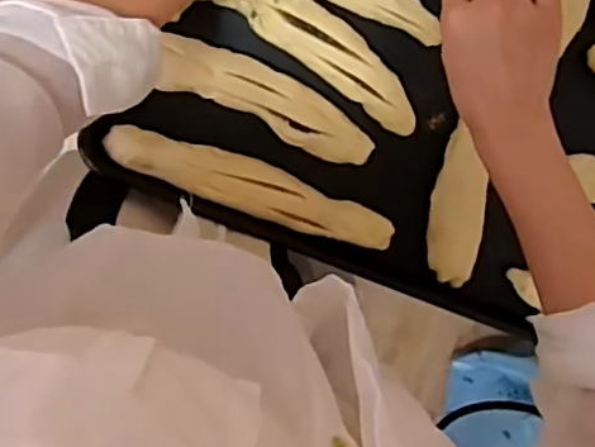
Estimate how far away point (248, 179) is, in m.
0.56
